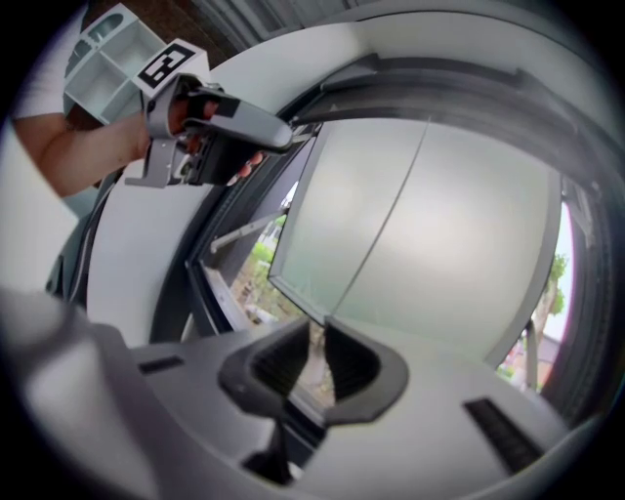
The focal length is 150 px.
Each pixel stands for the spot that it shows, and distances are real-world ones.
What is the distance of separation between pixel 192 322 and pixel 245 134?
0.657 metres

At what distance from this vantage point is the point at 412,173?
0.345 metres

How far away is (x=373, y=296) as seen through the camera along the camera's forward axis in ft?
1.270

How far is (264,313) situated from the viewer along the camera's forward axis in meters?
1.771

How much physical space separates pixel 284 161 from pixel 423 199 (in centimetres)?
46.2

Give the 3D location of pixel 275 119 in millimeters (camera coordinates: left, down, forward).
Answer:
(37, -116, 108)

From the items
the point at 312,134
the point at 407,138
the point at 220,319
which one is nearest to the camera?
the point at 220,319

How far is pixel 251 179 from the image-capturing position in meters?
0.384

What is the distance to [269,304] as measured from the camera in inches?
76.50

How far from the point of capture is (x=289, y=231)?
580 millimetres

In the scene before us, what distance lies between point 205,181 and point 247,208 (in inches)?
12.68

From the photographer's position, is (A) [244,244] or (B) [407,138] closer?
(B) [407,138]

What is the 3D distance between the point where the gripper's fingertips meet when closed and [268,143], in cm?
15.5

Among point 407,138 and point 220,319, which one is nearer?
point 220,319

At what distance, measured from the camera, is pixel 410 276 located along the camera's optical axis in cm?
33.8

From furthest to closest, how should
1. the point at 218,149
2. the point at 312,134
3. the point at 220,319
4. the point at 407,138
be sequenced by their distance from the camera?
the point at 312,134 → the point at 407,138 → the point at 220,319 → the point at 218,149

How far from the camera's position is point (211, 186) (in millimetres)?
371

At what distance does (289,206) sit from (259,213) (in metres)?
0.117

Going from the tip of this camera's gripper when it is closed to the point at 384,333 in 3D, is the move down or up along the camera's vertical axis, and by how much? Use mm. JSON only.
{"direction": "down", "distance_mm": 197}

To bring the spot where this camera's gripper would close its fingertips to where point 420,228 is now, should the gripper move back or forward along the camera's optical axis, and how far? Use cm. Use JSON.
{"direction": "forward", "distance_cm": 22.7}

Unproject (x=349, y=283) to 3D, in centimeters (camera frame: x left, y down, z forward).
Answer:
(-10.2, 11.8, 43.3)

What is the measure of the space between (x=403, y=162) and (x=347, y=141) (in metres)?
0.229

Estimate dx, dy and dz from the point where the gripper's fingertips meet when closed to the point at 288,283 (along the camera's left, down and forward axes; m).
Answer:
(0.104, 0.106, 0.478)

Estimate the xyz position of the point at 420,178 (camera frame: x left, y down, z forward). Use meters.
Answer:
(-0.288, -0.184, 0.333)

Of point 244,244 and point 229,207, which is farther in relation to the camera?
point 244,244

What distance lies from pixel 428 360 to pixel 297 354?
17.11 inches

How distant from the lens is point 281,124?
0.113 metres
